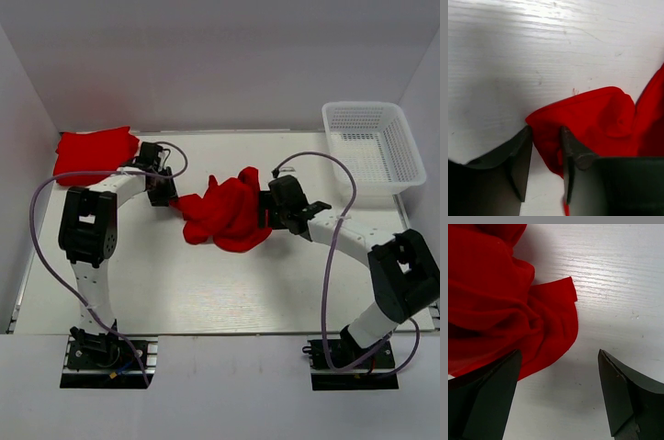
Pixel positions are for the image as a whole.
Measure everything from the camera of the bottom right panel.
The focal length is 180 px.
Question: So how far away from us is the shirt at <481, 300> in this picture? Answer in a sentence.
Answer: The photo places the shirt at <481, 300> at a depth of 3.7 in.

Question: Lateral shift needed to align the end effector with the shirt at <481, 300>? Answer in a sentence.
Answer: Compared with the fingertips, the shirt at <481, 300> sits off to the side by 1.6 in to the left.

